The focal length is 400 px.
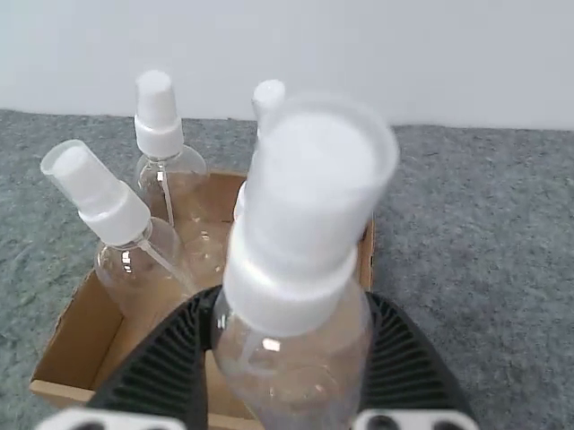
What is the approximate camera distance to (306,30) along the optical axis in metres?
0.338

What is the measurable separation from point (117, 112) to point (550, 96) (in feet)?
1.363

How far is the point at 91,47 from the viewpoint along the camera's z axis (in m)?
0.363

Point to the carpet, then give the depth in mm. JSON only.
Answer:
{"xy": [484, 225], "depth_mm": 316}

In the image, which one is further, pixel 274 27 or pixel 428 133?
pixel 428 133

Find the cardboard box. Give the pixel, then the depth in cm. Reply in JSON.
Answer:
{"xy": [63, 350], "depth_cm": 20.8}

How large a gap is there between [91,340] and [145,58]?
0.256 metres

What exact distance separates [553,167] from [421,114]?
0.125m

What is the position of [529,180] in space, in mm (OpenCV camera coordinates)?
(202, -30, 349)

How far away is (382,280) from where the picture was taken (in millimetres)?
284

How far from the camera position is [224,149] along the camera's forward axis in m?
0.379

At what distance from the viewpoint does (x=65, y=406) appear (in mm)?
194

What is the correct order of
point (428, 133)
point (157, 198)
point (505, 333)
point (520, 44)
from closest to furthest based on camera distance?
point (157, 198) < point (505, 333) < point (520, 44) < point (428, 133)

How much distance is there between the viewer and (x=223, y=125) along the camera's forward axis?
0.403 m

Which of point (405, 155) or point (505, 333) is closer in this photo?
point (505, 333)

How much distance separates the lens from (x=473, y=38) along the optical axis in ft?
1.097

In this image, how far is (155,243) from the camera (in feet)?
0.594

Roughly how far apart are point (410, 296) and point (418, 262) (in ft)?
0.097

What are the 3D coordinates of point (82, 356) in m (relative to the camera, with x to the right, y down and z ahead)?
(-0.117, 0.078, 0.223)
